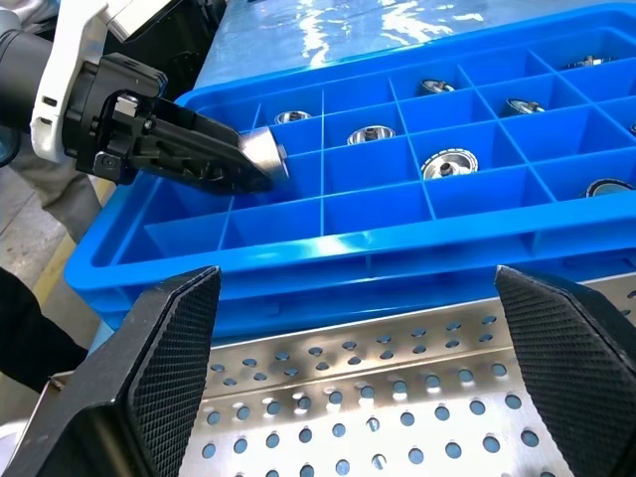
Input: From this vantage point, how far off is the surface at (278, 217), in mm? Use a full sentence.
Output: The surface at (278, 217) appears at a camera distance of 220 millimetres.
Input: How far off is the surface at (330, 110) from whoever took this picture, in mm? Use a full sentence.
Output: In this image, the depth of the surface at (330, 110) is roughly 305 millimetres.
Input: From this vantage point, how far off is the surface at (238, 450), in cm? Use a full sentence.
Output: Relative to the camera, the surface at (238, 450) sits at a depth of 16.8 centimetres.
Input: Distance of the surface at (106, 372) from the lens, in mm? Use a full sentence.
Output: In camera coordinates, the surface at (106, 372) has a depth of 60 millimetres.
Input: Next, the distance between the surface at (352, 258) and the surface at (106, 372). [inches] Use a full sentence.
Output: The real-world distance between the surface at (352, 258) and the surface at (106, 372) is approximately 4.7 inches.
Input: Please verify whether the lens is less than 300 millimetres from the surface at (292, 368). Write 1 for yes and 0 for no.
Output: 1
